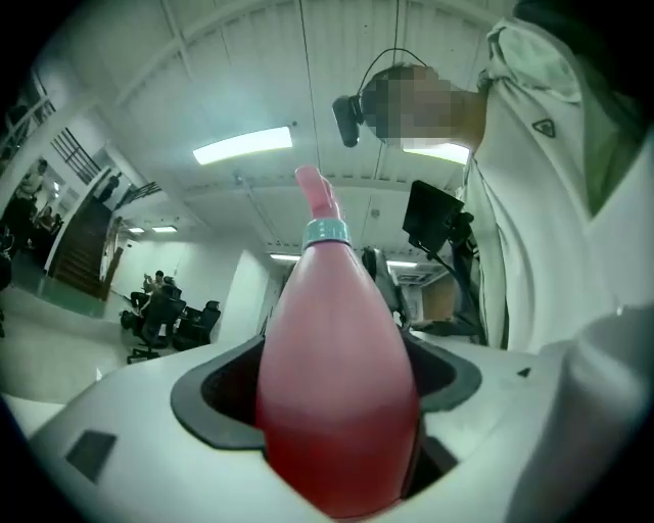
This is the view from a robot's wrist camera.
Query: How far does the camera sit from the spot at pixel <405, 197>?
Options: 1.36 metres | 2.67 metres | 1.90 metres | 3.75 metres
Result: 1.90 metres
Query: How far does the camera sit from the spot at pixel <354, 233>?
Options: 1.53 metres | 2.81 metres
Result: 2.81 metres
